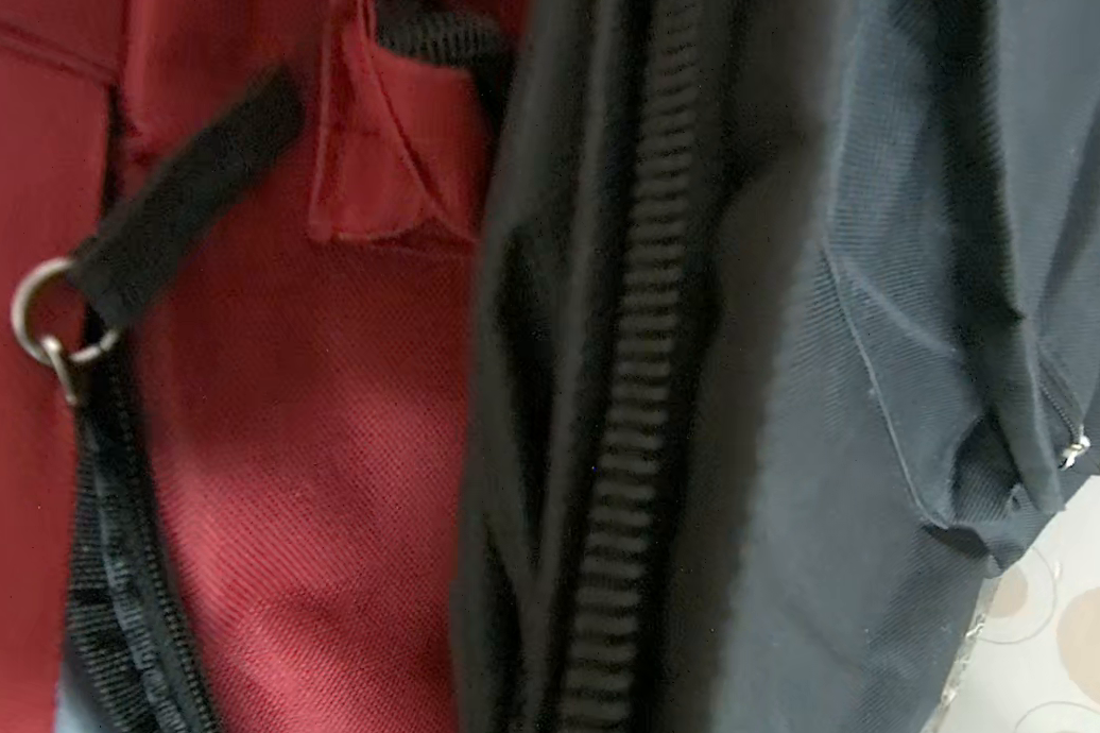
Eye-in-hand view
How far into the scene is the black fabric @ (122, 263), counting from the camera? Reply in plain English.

I'd say 0.091 m.

